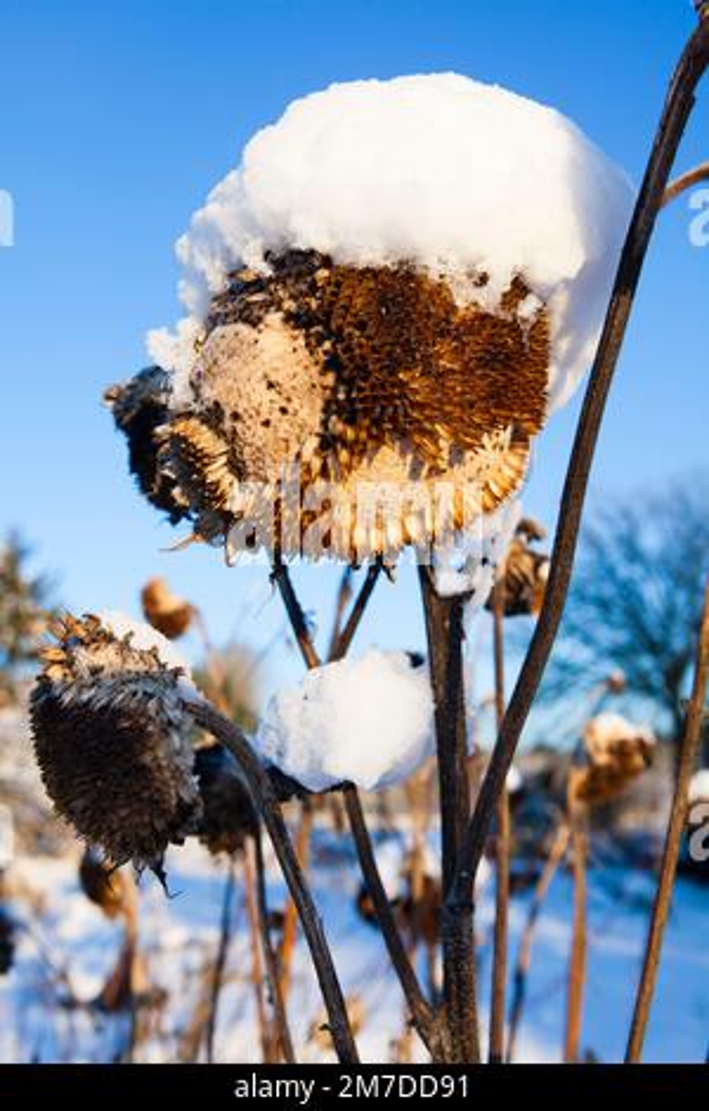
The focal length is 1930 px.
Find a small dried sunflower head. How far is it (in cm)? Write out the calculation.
Position in the image: (116, 738)
Edge pixels: (86, 615), (147, 866)
Size in pixels = sqrt((147 - 86)^2 + (866 - 615)^2) = 258 px
Physical size ≈ 6.6 cm
Distance from the camera = focal length * physical size / size in pixels = 1930 * 6.6 / 258 = 49.4 cm
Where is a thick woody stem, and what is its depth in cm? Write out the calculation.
Position in the image: (452, 809)
Edge pixels: (424, 568), (466, 1060)
Size in pixels = sqrt((466 - 424)^2 + (1060 - 568)^2) = 494 px
Physical size ≈ 12.7 cm
Distance from the camera = focal length * physical size / size in pixels = 1930 * 12.7 / 494 = 49.6 cm
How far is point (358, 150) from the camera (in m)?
0.467
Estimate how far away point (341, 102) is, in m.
0.479
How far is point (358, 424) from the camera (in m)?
0.455
